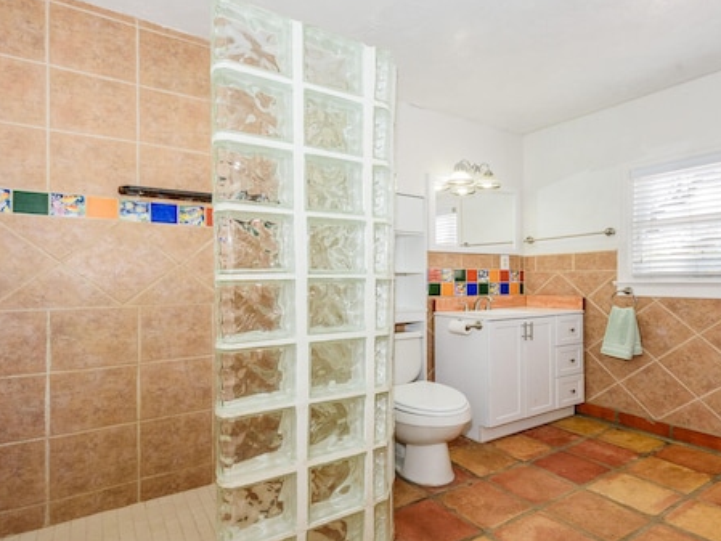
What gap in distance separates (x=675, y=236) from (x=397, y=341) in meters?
1.82

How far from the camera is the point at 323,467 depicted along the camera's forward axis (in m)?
1.31

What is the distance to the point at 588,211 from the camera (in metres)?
2.95

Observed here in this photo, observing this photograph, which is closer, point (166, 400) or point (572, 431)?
point (166, 400)

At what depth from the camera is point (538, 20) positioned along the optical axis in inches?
75.1

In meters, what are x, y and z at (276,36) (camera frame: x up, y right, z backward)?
(0.65, -0.23, -1.22)

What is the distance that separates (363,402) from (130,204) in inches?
55.9

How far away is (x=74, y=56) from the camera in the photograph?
1.91m

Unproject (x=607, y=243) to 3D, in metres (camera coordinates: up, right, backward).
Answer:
(0.19, 1.72, -2.84)

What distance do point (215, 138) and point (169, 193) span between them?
3.36 feet

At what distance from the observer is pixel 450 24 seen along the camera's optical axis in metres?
1.99

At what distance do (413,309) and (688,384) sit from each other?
1.71 meters

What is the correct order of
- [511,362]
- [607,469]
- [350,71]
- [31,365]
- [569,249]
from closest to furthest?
[350,71] < [31,365] < [607,469] < [511,362] < [569,249]

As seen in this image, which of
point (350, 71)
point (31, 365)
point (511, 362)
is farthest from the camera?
point (511, 362)

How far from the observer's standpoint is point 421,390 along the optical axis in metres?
2.27

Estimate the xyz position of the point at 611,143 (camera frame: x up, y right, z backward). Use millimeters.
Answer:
(877, 1742, -2836)

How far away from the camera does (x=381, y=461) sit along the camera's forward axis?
140 cm

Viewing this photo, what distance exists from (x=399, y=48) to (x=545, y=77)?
0.93 meters

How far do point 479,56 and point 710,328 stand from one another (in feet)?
6.66

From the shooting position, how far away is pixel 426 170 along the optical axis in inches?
115

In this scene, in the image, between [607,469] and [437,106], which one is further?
[437,106]

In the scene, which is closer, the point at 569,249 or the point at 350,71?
the point at 350,71

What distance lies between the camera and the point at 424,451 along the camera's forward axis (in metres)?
2.11
